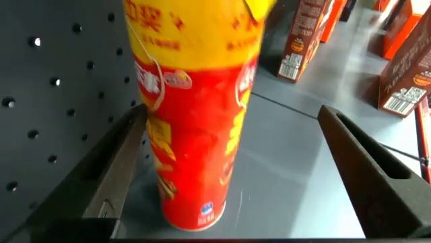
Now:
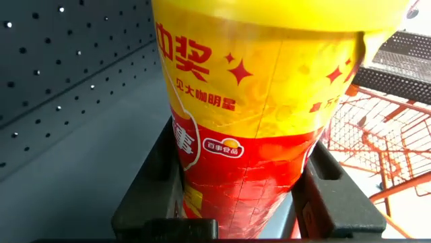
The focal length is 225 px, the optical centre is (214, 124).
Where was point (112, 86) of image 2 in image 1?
hidden
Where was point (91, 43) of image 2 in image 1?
hidden
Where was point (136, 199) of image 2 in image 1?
on the gripper
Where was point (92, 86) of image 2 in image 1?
hidden
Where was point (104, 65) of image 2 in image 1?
hidden
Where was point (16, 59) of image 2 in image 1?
[120, 90]
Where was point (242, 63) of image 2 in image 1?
moved
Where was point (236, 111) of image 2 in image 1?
moved
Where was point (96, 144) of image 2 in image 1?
hidden
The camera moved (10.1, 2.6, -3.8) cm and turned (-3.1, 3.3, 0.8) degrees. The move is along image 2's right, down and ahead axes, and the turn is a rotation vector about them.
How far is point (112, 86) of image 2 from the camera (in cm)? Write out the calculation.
In image 1: hidden, so can't triangulate
Estimated depth ≈ 33.5 cm
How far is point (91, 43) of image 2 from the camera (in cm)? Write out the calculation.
In image 1: hidden, so can't triangulate
Estimated depth ≈ 27.8 cm
